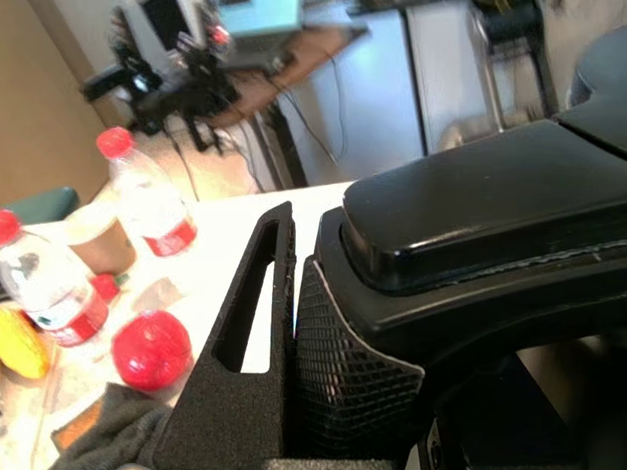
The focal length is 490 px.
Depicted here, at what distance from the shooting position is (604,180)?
0.217 feet

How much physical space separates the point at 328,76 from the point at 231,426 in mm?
1914

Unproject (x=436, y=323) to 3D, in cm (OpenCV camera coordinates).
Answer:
(1.6, 1.1, 6.2)

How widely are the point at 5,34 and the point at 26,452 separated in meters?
2.495

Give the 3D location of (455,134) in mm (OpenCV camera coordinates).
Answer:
(513, -362, 1780)

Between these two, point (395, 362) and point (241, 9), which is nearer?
point (395, 362)

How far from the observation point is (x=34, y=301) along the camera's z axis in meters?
0.453

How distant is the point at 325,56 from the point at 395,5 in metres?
0.279

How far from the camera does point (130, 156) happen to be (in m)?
0.514

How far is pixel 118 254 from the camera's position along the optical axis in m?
0.632

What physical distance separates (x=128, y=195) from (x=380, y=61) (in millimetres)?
1462

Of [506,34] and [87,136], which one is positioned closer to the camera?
[506,34]

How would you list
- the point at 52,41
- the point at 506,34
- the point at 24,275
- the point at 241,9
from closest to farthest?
the point at 24,275, the point at 506,34, the point at 241,9, the point at 52,41

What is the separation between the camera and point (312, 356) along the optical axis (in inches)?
2.94

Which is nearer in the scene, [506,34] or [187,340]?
[187,340]

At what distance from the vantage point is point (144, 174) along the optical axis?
1.723ft

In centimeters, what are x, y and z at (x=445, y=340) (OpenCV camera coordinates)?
(1.7, 1.4, 6.4)

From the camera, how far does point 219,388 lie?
7.8 cm

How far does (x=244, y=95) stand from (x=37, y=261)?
856 millimetres

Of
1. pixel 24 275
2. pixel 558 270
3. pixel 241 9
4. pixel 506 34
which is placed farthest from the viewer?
pixel 241 9

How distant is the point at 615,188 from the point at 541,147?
0.016 meters

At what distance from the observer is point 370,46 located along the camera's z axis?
175.9cm

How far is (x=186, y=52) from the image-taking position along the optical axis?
107.1cm
